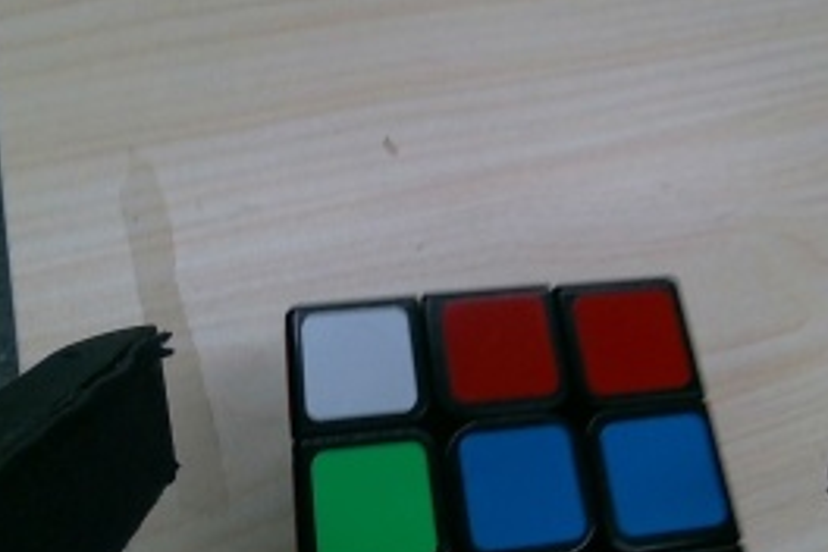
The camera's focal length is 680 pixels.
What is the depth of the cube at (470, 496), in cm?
8.8
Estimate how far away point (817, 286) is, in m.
0.165
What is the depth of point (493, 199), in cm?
16.8
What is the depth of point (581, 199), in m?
0.170
